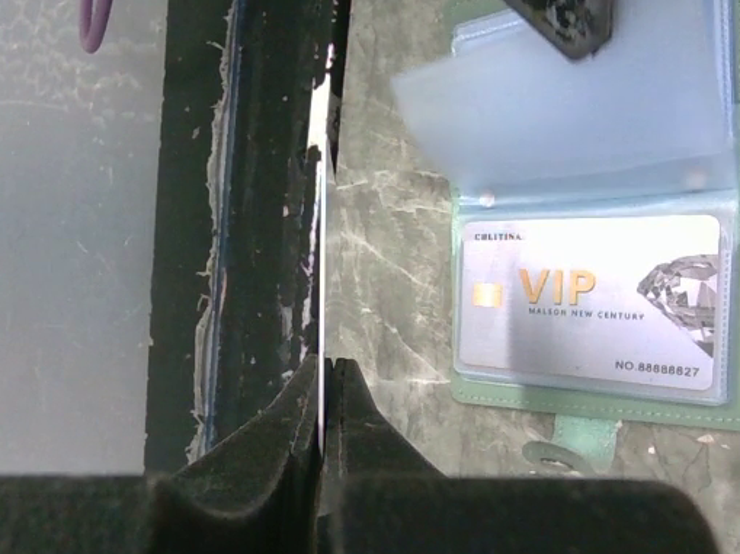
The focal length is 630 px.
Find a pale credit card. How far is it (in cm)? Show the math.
Location: (589, 292)
Opposite edges: (460, 295), (721, 303)
Apparent size = √((721 − 460)² + (303 − 295)²) = 261 px
Actual size ≈ 8.7 cm
Distance from the camera = focal length × actual size ÷ apparent size = 630 × 8.7 ÷ 261 = 21.0 cm
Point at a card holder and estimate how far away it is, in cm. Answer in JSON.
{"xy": [589, 147], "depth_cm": 21.5}
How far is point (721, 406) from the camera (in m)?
0.197
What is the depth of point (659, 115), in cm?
20.0
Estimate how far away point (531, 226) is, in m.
0.227
